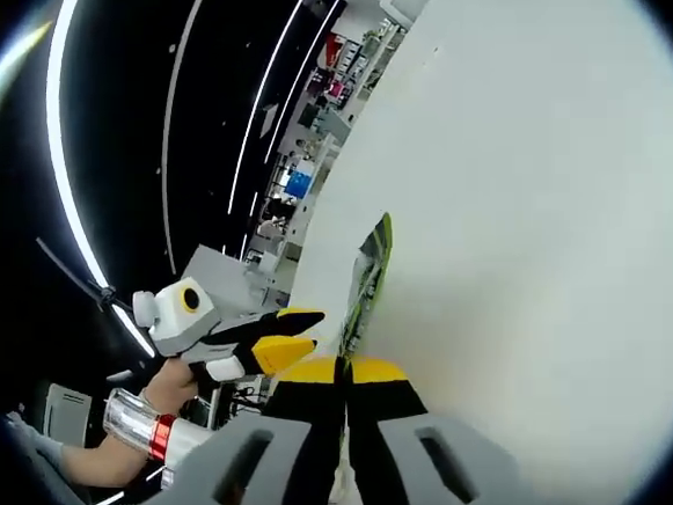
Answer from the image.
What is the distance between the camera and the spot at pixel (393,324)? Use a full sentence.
In camera coordinates, the spot at pixel (393,324) has a depth of 15.3 centimeters.
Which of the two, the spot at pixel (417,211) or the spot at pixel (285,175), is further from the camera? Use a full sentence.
As for the spot at pixel (417,211) and the spot at pixel (285,175), the farther away is the spot at pixel (285,175).
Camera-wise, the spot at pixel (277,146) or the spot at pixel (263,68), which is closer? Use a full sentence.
Measured from the camera, the closer of the spot at pixel (277,146) and the spot at pixel (263,68) is the spot at pixel (263,68).
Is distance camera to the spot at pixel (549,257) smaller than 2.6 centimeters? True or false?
False
